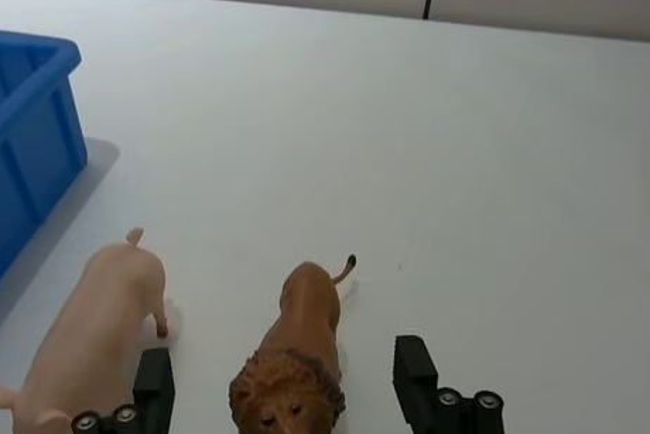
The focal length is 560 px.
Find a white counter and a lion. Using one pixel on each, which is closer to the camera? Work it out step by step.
White counter: pixel (523, 159), depth ≈ 32.9 cm
Lion: pixel (297, 351), depth ≈ 16.5 cm
Comparison: 16.5 < 32.9
Closer: lion
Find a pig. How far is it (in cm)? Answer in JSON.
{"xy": [93, 351], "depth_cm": 18.8}
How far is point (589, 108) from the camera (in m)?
0.36
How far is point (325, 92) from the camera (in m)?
0.39
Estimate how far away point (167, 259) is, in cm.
27.8
